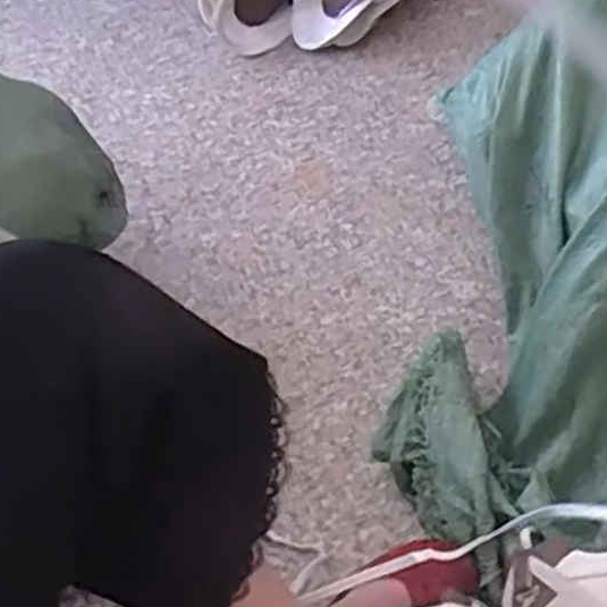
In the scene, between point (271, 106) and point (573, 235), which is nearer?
point (573, 235)

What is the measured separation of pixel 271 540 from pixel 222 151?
559 mm

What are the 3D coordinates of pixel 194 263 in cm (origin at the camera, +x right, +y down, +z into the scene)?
(-12.8, -4.8, 102.2)

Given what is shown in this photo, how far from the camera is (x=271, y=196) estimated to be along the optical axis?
1.079 meters

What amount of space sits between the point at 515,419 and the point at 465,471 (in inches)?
3.11

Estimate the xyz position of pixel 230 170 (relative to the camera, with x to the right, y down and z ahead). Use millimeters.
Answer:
(-94, -174, 1115)

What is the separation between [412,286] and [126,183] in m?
0.416

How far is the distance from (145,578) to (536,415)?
376 mm

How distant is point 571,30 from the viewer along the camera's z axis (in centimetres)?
70.5

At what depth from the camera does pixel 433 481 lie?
0.748 m

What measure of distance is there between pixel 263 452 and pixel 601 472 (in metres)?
0.340

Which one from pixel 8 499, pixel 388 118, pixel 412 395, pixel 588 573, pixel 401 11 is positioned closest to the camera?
pixel 8 499

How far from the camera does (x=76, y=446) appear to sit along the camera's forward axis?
0.497 meters

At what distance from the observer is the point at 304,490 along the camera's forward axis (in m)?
0.823

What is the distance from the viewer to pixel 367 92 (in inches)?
46.97

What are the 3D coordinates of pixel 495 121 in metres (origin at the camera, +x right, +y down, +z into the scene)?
(0.177, -0.168, 0.763)

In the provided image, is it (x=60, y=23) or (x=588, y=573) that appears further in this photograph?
(x=60, y=23)

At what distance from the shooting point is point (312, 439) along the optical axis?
85.3cm

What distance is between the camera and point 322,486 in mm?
823

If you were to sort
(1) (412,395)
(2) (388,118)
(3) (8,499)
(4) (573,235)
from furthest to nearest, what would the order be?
(2) (388,118) → (1) (412,395) → (4) (573,235) → (3) (8,499)

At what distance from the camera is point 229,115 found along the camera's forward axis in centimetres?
119.7

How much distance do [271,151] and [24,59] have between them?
464mm

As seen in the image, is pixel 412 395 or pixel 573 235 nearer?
pixel 573 235
